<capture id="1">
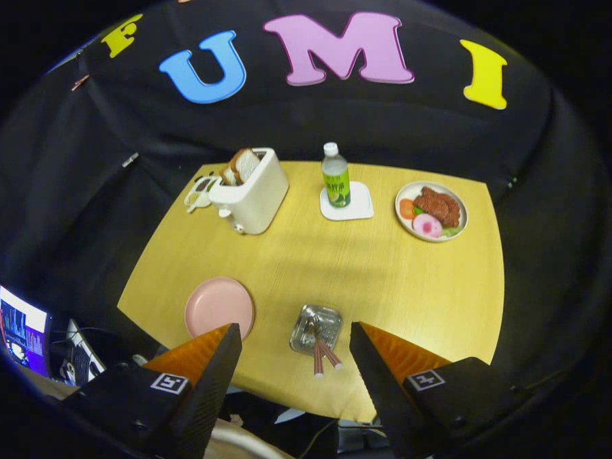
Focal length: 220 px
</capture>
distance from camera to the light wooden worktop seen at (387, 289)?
around 44.1 cm
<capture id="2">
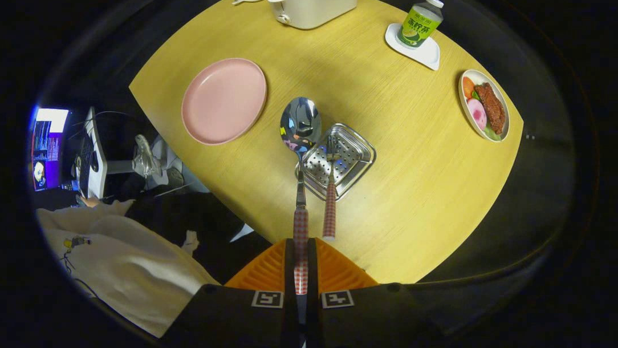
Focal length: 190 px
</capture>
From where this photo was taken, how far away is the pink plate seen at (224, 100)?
around 32.6 cm
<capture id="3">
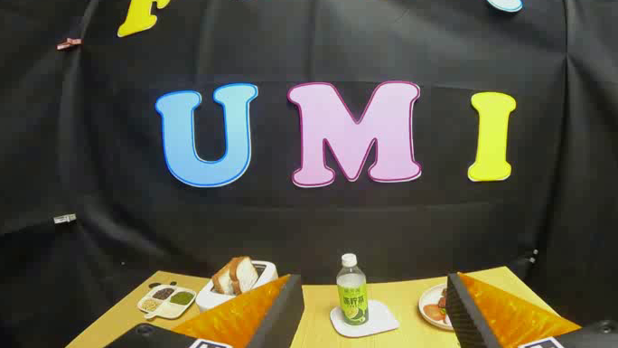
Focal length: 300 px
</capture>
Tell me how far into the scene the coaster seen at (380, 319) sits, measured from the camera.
around 58.0 cm
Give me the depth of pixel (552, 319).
around 7.1 cm
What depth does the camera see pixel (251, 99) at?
around 77.2 cm
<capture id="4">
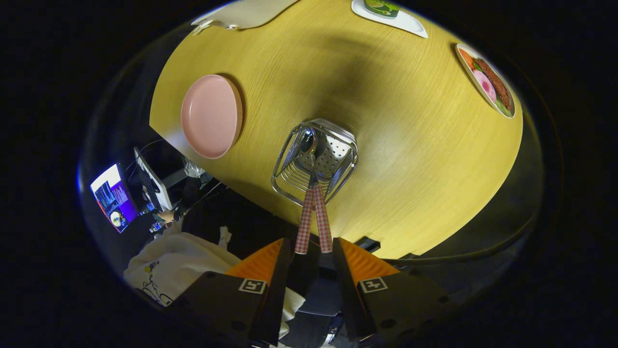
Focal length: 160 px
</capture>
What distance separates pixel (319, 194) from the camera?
around 15.7 cm
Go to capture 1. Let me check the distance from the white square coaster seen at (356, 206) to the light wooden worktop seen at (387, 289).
around 26.3 cm
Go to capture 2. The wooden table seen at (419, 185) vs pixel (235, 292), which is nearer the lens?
pixel (235, 292)
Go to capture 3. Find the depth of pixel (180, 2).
around 74.2 cm
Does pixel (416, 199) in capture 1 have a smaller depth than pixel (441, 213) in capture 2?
no
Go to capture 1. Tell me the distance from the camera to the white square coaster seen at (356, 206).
around 58.4 cm
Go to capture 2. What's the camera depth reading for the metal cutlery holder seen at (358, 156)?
around 31.7 cm
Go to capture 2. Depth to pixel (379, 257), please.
around 33.6 cm
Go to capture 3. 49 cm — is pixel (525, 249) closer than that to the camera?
no
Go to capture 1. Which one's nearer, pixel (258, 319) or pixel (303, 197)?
pixel (258, 319)
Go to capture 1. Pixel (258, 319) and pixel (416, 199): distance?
around 51.8 cm
